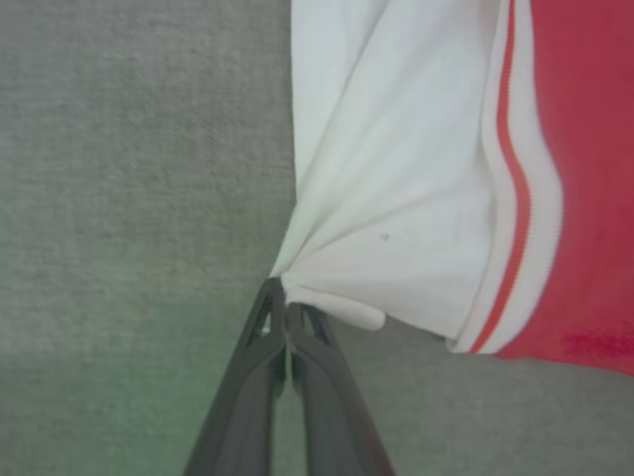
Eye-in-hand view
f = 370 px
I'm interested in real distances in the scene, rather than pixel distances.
> From the spot at (211, 56), how far is the spot at (84, 85)? A rough figure will do. Don't use digits.
Four centimetres
> What depth would a depth sensor at the camera report for the spot at (184, 251)? A rough figure will do. Don't use digits.
Eleven centimetres
> Tell me how far into the scene the spot at (178, 14) sits, measured from the camera. A rough figure will do. Don't use digits.
Eleven centimetres
> Tell me how far it is between the spot at (184, 251) and the spot at (178, 14). A rough figure will do. Don't use digits.
Seven centimetres
> Please report the distance between the lens and the spot at (84, 85). A rough figure will do. Don't use digits.
Eleven centimetres
